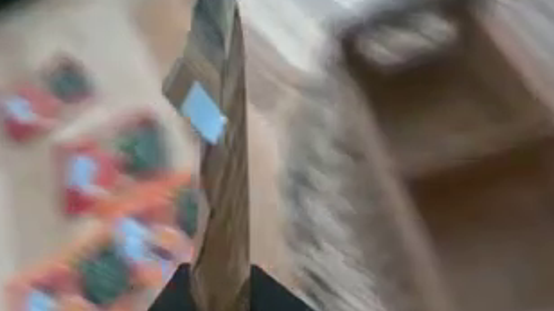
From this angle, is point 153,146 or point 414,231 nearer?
point 414,231

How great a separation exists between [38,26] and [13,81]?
0.071 m

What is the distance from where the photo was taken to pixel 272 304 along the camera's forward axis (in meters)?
0.087

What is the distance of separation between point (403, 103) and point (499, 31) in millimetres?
55

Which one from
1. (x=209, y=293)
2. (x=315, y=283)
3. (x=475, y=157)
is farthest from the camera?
(x=315, y=283)

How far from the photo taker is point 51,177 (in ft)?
1.260

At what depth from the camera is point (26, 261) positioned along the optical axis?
342 mm

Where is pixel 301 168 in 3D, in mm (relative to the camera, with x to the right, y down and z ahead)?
(12, 7, 331)

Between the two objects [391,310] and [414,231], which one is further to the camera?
[391,310]

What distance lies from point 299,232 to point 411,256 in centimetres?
8.5

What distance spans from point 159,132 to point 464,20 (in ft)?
0.619

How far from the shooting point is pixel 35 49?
1.610ft

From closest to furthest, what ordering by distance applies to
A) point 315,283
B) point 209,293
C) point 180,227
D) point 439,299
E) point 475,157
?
point 209,293
point 439,299
point 475,157
point 315,283
point 180,227

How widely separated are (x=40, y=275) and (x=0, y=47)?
0.899ft

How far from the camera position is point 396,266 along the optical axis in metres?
0.279

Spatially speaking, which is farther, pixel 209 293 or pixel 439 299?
pixel 439 299

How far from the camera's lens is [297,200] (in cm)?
31.8

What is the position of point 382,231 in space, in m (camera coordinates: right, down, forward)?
(0.049, 0.037, 0.293)

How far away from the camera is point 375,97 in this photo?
1.031ft

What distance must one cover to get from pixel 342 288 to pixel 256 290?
0.192 metres

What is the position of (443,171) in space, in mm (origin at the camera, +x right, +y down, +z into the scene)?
(67, 7, 258)

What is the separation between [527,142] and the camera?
25.5 centimetres

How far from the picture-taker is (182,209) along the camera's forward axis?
1.094 ft
